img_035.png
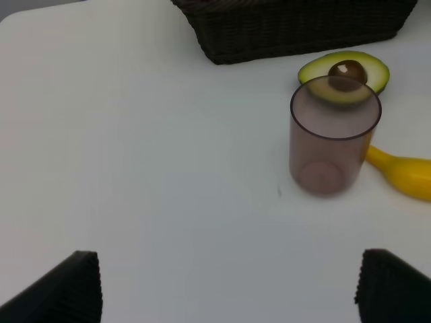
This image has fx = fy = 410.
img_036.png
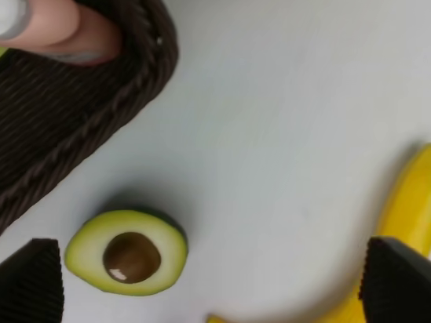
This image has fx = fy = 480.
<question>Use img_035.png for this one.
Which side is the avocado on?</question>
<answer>right</answer>
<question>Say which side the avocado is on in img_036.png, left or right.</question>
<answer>left</answer>
